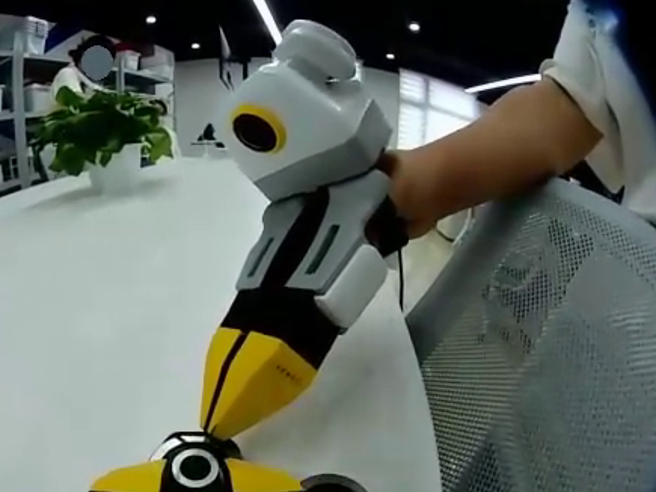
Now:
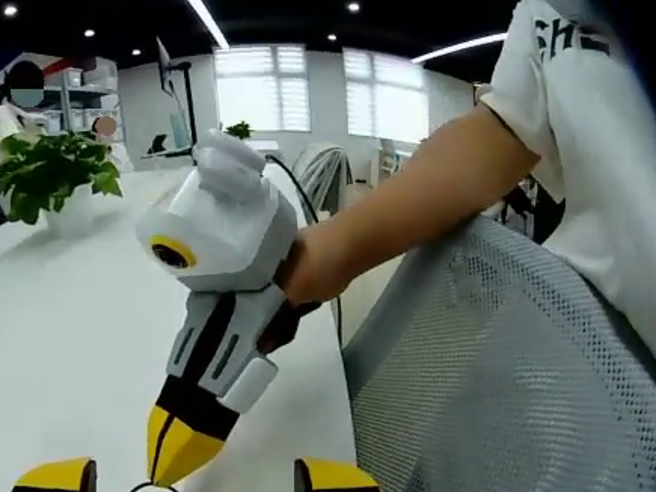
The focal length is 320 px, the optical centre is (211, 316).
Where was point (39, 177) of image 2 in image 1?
[90, 126]
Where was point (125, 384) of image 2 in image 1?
[159, 314]
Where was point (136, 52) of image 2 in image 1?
[195, 45]
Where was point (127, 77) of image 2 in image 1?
[184, 70]
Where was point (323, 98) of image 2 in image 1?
hidden
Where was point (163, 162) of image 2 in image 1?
[213, 150]
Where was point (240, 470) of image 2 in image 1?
[298, 421]
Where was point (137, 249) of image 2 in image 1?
[184, 208]
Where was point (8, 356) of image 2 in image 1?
[26, 280]
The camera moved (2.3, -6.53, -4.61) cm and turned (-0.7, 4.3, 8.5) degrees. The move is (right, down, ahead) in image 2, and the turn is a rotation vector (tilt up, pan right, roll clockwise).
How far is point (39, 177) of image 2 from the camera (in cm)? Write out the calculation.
In image 1: (90, 126)
Lens distortion: too large to triangulate
Depth by eye ≈ 65.4 cm
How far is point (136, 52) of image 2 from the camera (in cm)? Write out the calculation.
In image 1: (195, 45)
Lens distortion: too large to triangulate
Depth by eye ≈ 400.5 cm
